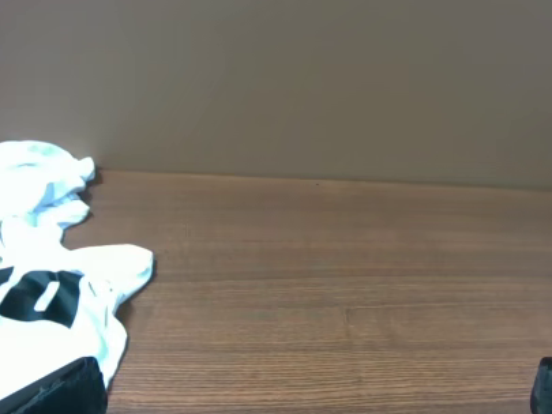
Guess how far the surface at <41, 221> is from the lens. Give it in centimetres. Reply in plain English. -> The depth of the surface at <41, 221> is 48 centimetres.
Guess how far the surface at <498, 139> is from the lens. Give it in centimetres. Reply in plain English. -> The depth of the surface at <498, 139> is 61 centimetres.
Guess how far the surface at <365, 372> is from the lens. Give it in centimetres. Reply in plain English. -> The depth of the surface at <365, 372> is 32 centimetres.
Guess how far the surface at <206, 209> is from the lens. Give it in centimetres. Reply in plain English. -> The depth of the surface at <206, 209> is 54 centimetres.
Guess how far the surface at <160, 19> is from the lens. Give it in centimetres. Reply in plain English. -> The depth of the surface at <160, 19> is 54 centimetres.
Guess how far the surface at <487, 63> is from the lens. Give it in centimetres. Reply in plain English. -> The depth of the surface at <487, 63> is 56 centimetres.
